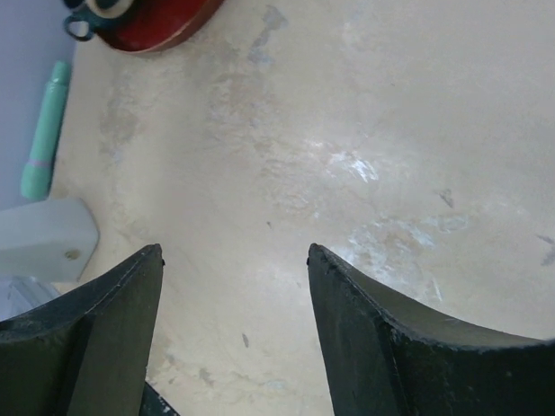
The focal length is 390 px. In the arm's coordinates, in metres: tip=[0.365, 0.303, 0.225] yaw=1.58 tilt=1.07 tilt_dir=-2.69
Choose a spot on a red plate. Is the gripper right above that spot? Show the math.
Red plate: at (172, 13)
Where the gripper would land: (393, 258)
Gap right in the picture: about -0.230 m
Gap up in the picture: about 0.283 m
Picture right, in the arm's axes = (cos(yaw), sin(yaw)) = (cos(1.58), sin(1.58)) = (-0.009, 1.000)
Picture up, in the arm's axes = (-sin(yaw), cos(yaw)) = (-1.000, -0.009)
Move = gap right * picture right + gap up * picture up = -0.230 * (-0.009, 1.000) + 0.283 * (-1.000, -0.009) = (-0.281, -0.233) m
Goal = tip + move = (0.365, 0.303) + (-0.281, -0.233) = (0.084, 0.070) m
Length of the move = sqrt((-0.281)^2 + (-0.233)^2) = 0.365 m
Lined up (within 0.02 m)? 0.365 >= 0.02, so no
